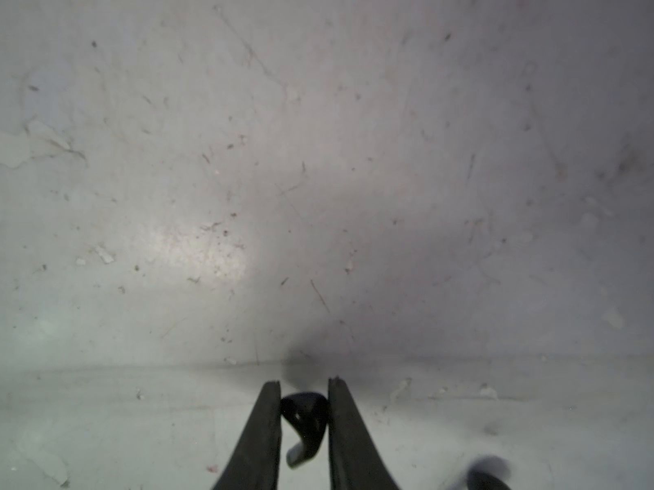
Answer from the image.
Along the camera's viewing axis, the black earbud at (305, 419) is 0.093 meters out.
Comparing how far the point at (520, 306) and the point at (114, 155) are from the camera, the nearer is the point at (114, 155).
The vector from the black earbud at (305, 419) to the point at (114, 155) has a length of 0.101 meters.
The depth of the point at (314, 263) is 0.093 meters.
The actual distance between the point at (113, 286) and the point at (362, 90) is close to 0.103 meters.
The camera is separated from the point at (113, 286) by 0.091 meters.
The depth of the point at (428, 213) is 0.090 meters.
From the lens, the point at (362, 90) is about 0.078 meters away.
